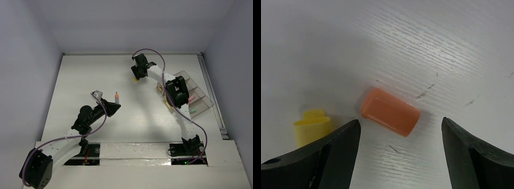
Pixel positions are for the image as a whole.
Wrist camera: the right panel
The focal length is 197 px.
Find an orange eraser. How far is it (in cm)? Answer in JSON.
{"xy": [390, 112], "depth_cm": 14.3}
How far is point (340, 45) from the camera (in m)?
0.132
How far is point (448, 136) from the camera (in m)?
0.126
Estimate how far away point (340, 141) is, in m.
0.106
